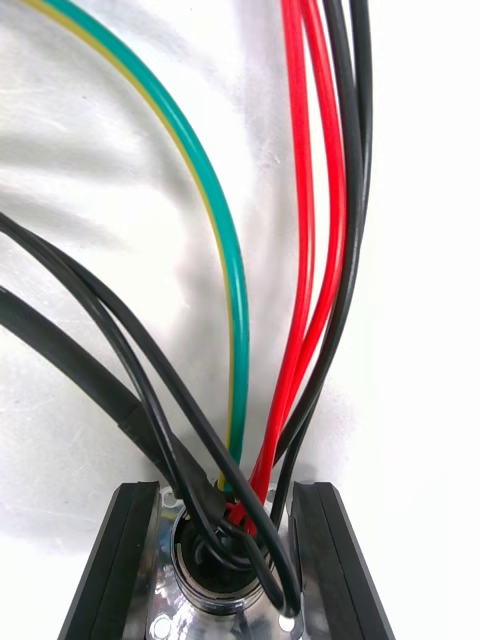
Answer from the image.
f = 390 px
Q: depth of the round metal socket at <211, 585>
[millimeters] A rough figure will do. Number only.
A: 86
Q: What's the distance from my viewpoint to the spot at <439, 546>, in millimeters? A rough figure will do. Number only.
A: 115
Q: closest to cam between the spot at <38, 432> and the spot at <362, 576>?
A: spot at <362, 576>
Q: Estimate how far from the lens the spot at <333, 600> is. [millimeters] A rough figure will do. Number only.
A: 72
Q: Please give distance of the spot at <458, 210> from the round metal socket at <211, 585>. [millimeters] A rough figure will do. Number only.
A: 97
